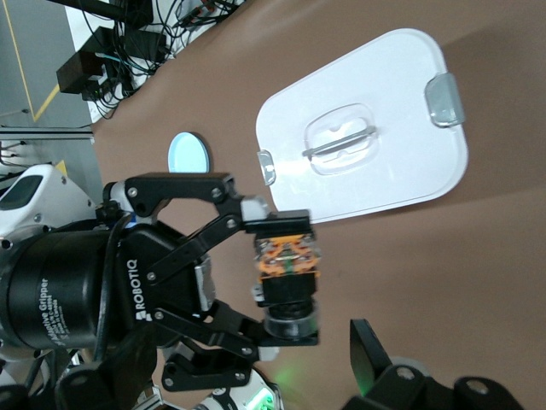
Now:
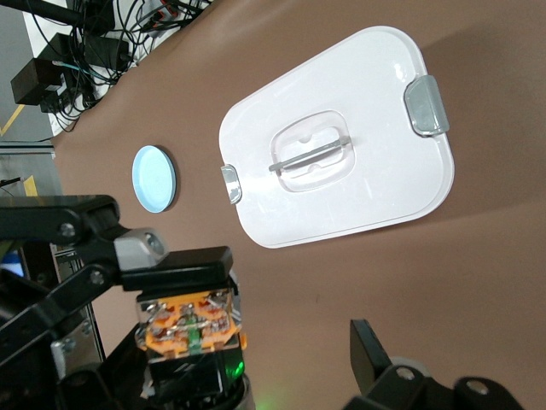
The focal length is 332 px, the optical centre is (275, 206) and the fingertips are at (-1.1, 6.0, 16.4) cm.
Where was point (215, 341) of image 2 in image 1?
[303, 268]
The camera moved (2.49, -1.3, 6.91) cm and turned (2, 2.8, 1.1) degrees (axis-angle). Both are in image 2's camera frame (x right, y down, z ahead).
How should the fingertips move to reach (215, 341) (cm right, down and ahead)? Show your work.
Same point in image 1: (303, 268)
Lens distortion: small
Corrected for the turn = (303, 268) rotated by (-2, -2.8, -1.1) degrees = (288, 279)
Shift in x = 288 - 215 = 73 px
Pixels from centre = 288 - 275 = 13 px
Depth = (focal length · move right - pixels from centre · move ahead) / shift = (332 · 2.49 - 13 · 6.91) / 73 = (826.68 - 89.83) / 73 = 736.85 / 73 = 10.1 cm
Right of the camera = (x - centre x) · depth / focal length = (215 - 275) · 10.1 / 332 = -1.8 cm
Down from the camera = (y - centre y) · depth / focal length = (341 - 206) · 10.1 / 332 = 4.1 cm
Offset = (right, down, depth) - fingertips = (-1.8, 4.1, 10.1) - (-1.1, 6.0, 16.4) = (-0.7, -1.9, -6.3) cm
If I closed now, would that point be between the fingertips? no
